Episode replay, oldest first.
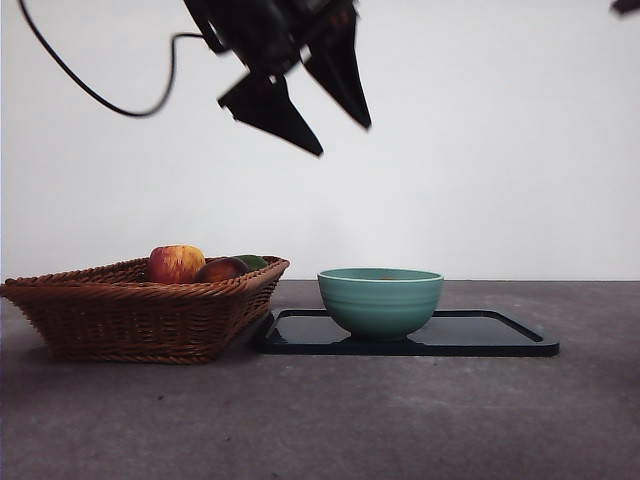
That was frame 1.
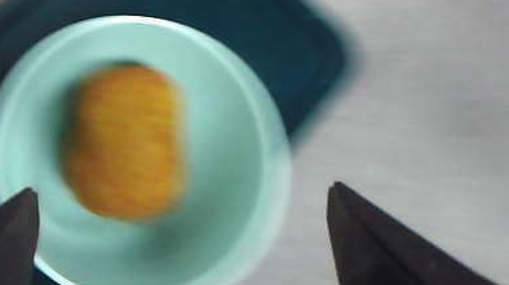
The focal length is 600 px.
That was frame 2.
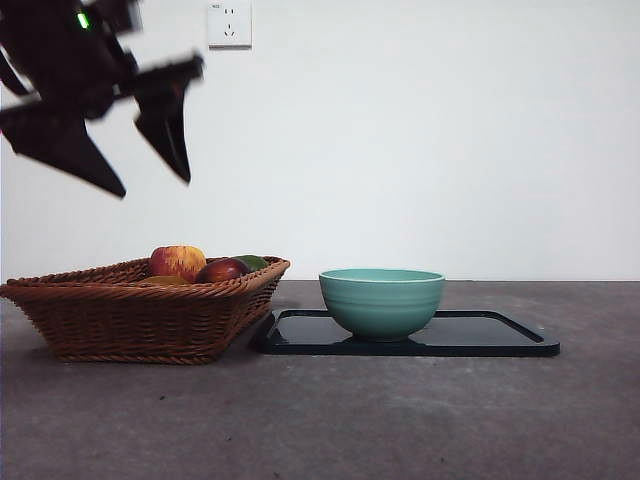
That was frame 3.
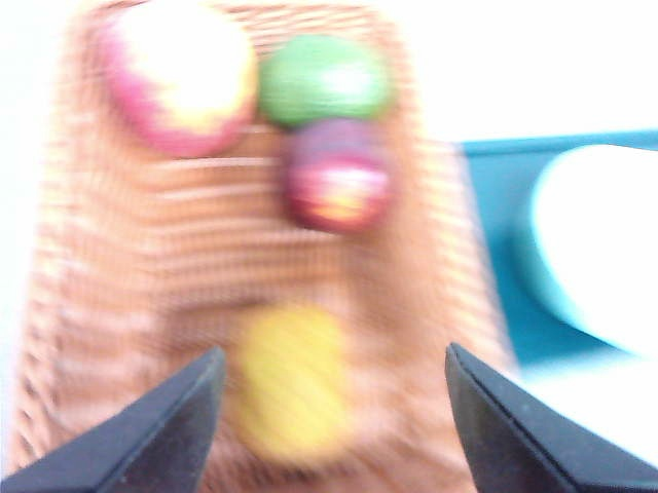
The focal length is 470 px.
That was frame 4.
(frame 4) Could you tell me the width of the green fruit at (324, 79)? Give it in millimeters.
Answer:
Around 49 millimeters
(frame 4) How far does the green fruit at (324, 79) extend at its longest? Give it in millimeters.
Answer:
Around 73 millimeters
